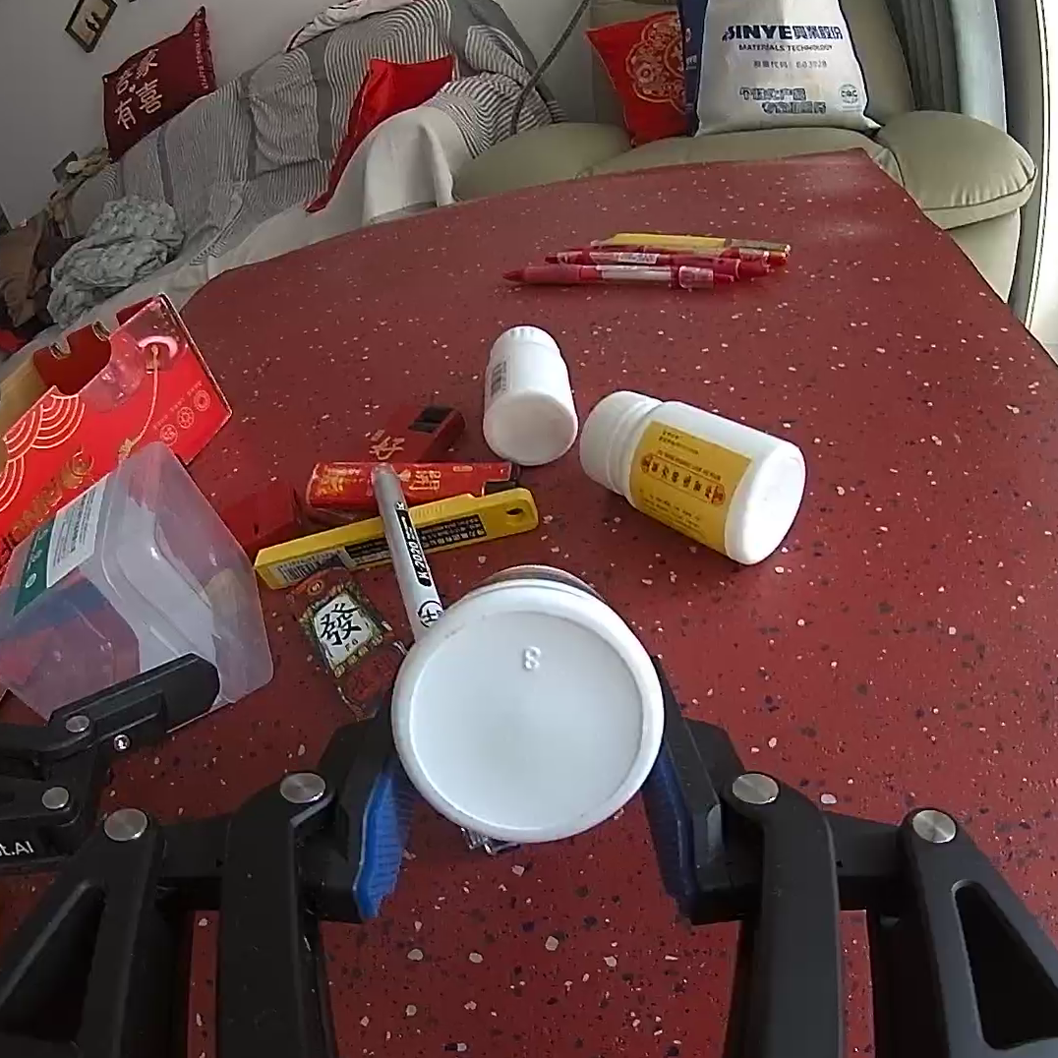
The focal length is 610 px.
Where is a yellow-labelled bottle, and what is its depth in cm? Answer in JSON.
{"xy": [697, 475], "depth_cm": 15.3}
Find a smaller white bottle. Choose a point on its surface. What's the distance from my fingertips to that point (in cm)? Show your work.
Where the fingertips would meet: pixel (534, 684), depth ≈ 12.9 cm
Smaller white bottle: pixel (527, 396), depth ≈ 19.8 cm
Forward = object depth − fingertip depth = 19.8 − 12.9 = 6.9 cm
Right of the fingertips ≈ -0.2 cm
Down from the fingertips ≈ -7.6 cm
Distance = √(forward² + right² + down²) = √(6.9² + (-0.2)² + (-7.6)²) = 10.3 cm
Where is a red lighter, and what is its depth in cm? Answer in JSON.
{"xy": [407, 480], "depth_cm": 20.6}
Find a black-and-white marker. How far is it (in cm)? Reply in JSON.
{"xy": [407, 554], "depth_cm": 17.4}
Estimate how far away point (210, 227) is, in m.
1.621
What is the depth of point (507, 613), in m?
0.075
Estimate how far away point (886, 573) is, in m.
0.148
